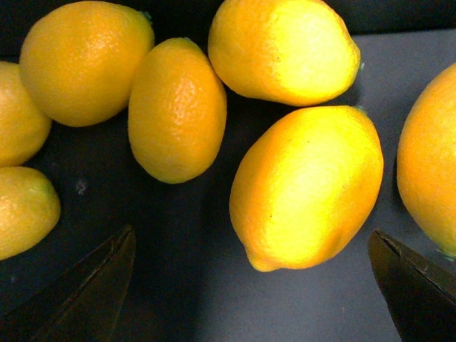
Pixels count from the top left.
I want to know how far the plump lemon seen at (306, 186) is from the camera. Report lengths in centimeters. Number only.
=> 11.6
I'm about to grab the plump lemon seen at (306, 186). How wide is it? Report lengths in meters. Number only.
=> 0.070
